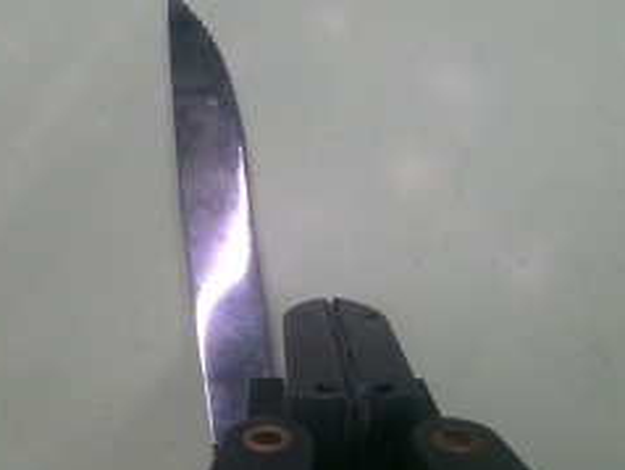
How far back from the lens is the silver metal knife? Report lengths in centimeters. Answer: 12.3
